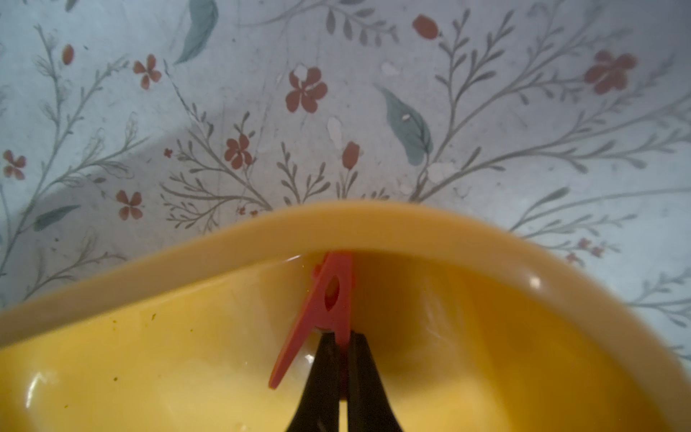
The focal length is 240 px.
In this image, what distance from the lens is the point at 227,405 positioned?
11.3cm

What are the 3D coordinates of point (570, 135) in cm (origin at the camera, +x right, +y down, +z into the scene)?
(8.0, -2.5, 8.5)

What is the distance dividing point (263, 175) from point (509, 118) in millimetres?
95

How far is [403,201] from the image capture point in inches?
3.72

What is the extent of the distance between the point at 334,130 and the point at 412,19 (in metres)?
0.046

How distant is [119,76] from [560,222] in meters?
0.185

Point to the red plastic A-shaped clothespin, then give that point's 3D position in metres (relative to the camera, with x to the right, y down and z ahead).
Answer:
[330, 300], at (-0.005, 0.032, 0.095)

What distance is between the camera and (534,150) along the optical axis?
0.285ft

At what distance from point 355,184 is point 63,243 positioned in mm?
144

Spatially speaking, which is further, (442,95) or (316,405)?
(442,95)

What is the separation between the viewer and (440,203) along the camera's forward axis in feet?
0.305

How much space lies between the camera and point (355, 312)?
0.100m

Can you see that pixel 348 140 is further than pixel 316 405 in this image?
Yes

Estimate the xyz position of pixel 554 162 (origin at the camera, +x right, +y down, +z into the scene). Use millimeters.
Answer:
(76, -16, 86)

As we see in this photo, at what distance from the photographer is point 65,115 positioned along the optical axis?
0.109m

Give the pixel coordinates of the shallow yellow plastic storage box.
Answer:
(239, 239)

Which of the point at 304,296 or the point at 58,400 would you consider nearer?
the point at 304,296

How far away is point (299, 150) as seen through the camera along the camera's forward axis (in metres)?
0.097

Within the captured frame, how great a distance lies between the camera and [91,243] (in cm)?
11.5
